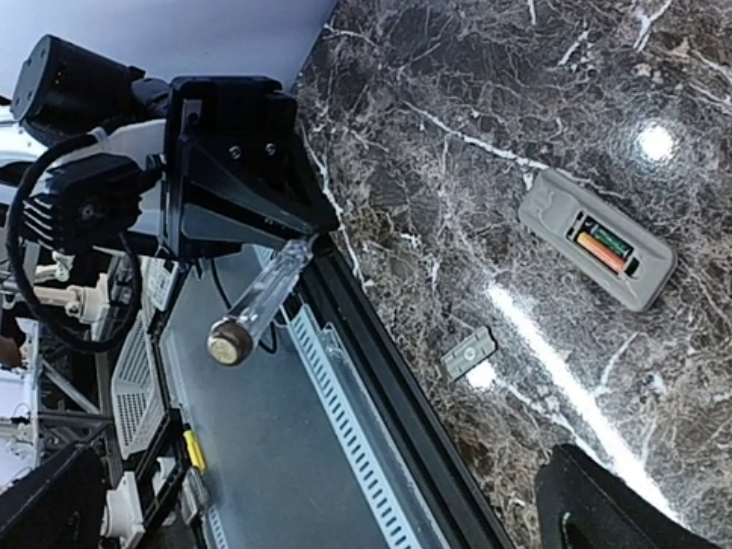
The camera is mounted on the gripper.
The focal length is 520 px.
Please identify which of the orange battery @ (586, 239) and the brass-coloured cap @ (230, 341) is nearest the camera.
the brass-coloured cap

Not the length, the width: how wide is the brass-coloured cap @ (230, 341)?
around 0.014 m

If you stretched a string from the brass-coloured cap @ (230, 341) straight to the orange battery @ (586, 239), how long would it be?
around 0.280 m

